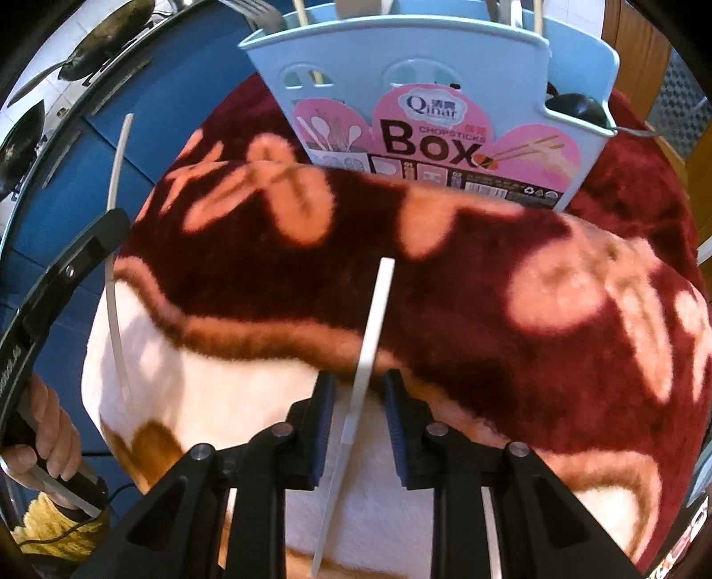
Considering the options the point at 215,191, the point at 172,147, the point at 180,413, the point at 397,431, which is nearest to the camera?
the point at 397,431

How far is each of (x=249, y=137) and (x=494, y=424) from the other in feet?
1.02

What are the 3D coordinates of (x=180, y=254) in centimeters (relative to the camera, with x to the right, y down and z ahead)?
(-13.9, -4.3, 18.0)

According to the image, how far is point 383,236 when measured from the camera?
143mm

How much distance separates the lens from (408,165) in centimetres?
14.5

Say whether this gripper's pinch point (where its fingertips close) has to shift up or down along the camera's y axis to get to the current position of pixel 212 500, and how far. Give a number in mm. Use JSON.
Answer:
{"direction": "down", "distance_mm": 17}

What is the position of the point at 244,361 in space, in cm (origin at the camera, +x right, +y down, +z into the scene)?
(-6.3, 2.9, 14.1)

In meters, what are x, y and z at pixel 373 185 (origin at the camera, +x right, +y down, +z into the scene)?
(0.010, -0.077, 0.156)

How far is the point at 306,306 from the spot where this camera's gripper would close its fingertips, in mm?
48

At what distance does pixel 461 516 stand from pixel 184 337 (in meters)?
0.18

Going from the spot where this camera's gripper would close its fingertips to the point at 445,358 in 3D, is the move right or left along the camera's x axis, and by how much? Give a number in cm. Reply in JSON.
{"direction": "right", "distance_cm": 3.9}

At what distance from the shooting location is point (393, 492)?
106 mm

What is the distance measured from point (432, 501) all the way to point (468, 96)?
18.1 cm

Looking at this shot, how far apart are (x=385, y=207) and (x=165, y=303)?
17.1 cm

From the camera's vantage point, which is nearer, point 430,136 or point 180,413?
point 430,136

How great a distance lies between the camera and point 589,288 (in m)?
0.11

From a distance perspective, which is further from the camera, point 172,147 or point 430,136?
point 172,147

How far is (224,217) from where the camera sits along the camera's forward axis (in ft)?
0.58

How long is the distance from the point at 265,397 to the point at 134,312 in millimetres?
159

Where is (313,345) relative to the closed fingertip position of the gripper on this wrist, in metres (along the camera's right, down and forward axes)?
(-0.022, -0.018, 0.005)

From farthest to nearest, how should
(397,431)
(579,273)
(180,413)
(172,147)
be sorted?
(172,147), (180,413), (579,273), (397,431)

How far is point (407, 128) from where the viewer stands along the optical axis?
0.377ft

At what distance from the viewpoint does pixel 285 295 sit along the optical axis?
0.14 metres

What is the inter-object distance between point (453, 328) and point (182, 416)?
0.17m

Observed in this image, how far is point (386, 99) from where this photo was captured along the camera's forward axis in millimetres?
100

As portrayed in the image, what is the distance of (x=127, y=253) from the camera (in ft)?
0.68

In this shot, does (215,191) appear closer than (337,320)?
No
